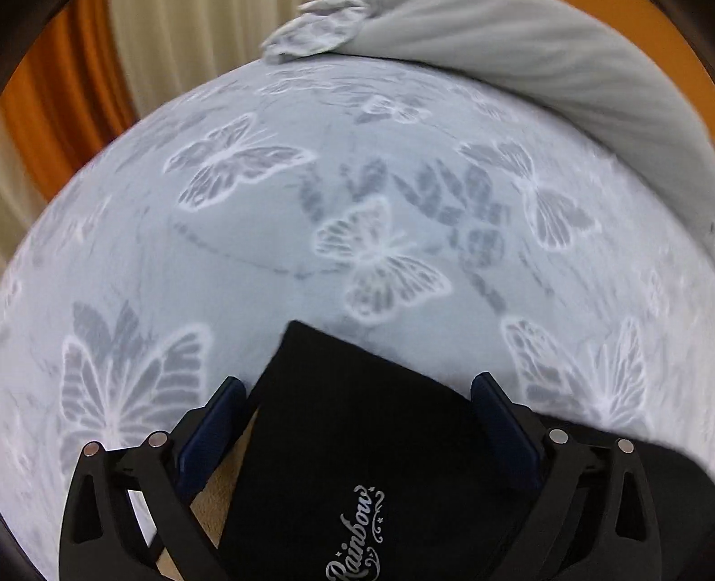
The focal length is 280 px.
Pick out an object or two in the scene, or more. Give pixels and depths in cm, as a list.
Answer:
- black pants (359, 449): 8.1 cm

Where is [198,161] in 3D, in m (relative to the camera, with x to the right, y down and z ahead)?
(-0.110, -0.090, 0.157)

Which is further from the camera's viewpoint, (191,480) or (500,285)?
(500,285)

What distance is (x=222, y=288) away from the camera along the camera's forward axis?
10.8cm

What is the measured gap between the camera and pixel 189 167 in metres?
0.153

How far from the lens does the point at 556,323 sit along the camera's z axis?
0.110 meters

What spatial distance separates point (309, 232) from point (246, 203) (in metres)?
0.042

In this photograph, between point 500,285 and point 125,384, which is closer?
point 125,384

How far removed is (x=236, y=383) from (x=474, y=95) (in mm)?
376

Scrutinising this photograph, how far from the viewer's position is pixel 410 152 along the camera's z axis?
16.7 cm

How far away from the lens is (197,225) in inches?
4.95

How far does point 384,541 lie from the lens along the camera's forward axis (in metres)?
0.064

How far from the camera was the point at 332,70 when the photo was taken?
0.877ft

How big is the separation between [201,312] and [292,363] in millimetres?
45

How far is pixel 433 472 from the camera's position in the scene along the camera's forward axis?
7.8 centimetres

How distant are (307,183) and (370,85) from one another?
7.53 inches

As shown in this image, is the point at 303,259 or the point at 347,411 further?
the point at 303,259

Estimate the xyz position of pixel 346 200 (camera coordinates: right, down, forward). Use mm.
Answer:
(-5, -46, 138)
